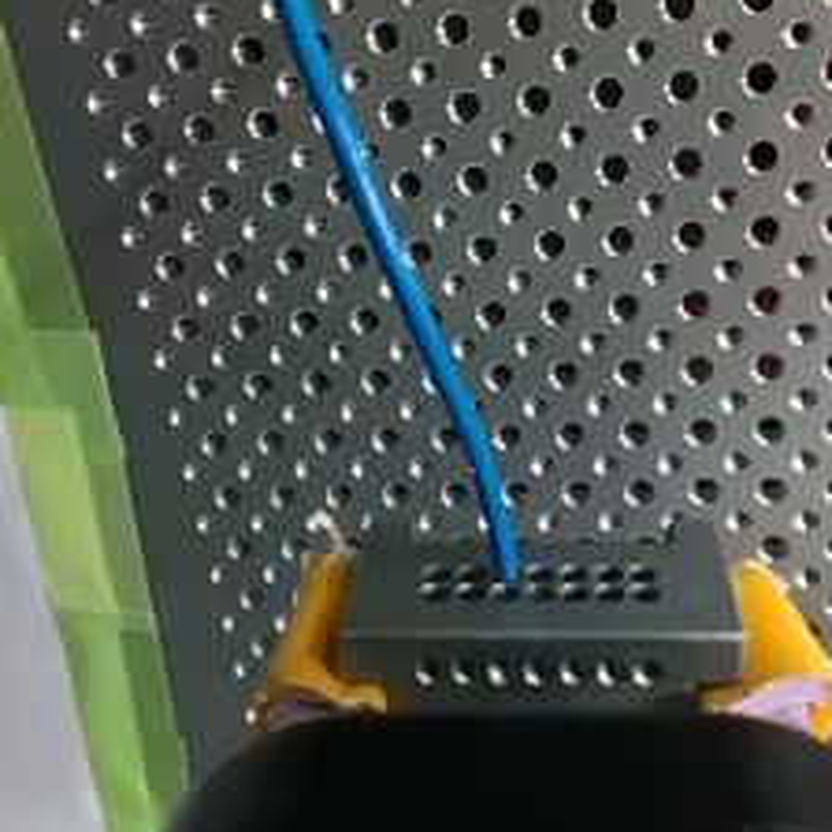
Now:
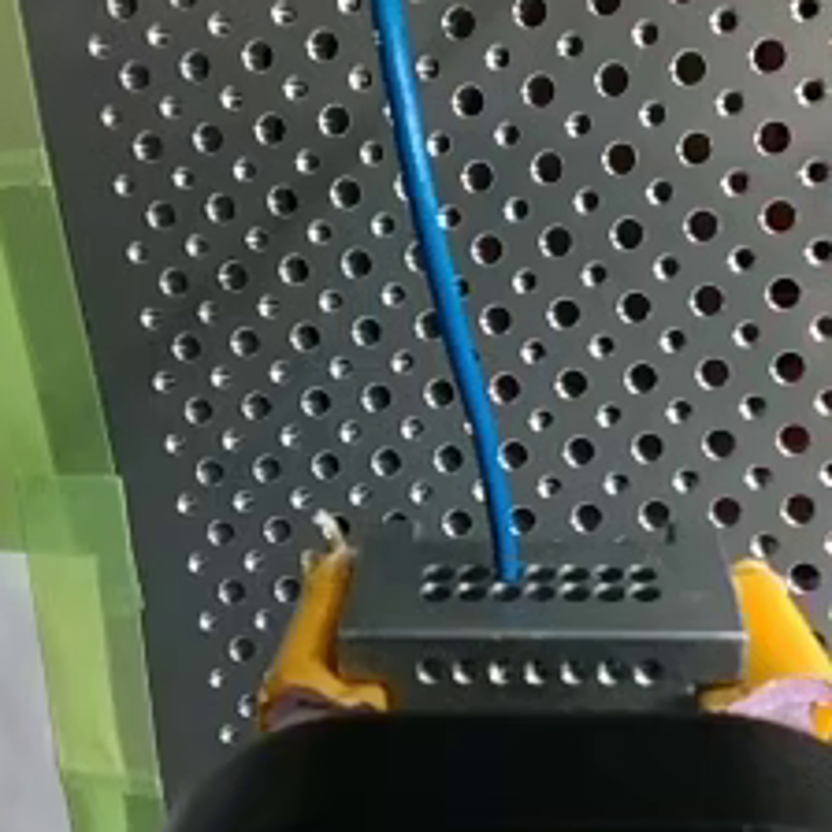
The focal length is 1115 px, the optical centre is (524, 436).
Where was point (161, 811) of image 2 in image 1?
[155, 643]
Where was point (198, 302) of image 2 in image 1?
[166, 157]
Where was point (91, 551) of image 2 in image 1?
[69, 404]
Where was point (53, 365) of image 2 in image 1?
[16, 220]
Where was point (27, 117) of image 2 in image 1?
out of view
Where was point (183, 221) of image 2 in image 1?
[145, 70]
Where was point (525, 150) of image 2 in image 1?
[505, 4]
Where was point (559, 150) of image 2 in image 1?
[540, 5]
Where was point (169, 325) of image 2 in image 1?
[136, 179]
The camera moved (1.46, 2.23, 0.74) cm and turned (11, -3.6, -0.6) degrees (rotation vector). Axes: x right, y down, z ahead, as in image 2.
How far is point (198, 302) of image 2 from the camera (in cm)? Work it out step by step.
In image 1: (166, 157)
Lens distortion: small
With the camera's turn undone = (166, 157) rotated by (-11, 3.6, 0.6) degrees = (253, 376)
Parallax in y = 376 - 302 = 74 px
Pixels from centre = 376 - 436 = -60 px
Depth = (focal length * move down - pixels from centre * move ahead) / parallax = (1115 * 2.23 - (-60) * 0.74) / 74 = (2486.45 - (-44.4)) / 74 = 2530.85 / 74 = 34.2 cm
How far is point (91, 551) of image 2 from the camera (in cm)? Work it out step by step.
In image 1: (69, 404)
Lens distortion: small
With the camera's turn undone = (69, 404) rotated by (-11, 3.6, 0.6) degrees = (143, 614)
Parallax in y = 614 - 551 = 63 px
Pixels from centre = 614 - 436 = 178 px
Depth = (focal length * move down - pixels from centre * move ahead) / parallax = (1115 * 2.23 - 178 * 0.74) / 63 = (2486.45 - 131.72) / 63 = 2354.73 / 63 = 37.4 cm
